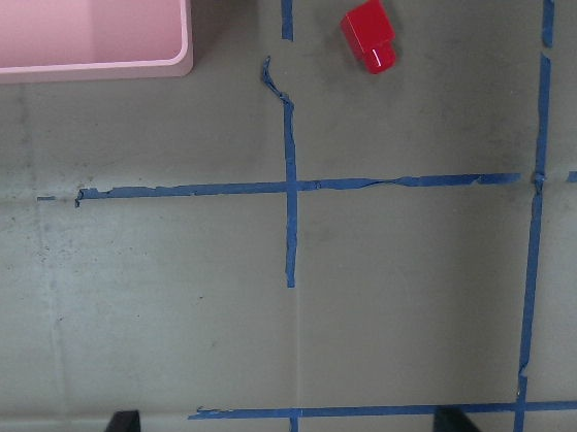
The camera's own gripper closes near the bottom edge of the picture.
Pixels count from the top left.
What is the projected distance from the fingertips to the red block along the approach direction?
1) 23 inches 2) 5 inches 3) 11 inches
3
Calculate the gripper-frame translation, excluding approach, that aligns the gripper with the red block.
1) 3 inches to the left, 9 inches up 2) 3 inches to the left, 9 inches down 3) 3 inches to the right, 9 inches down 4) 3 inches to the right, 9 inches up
4
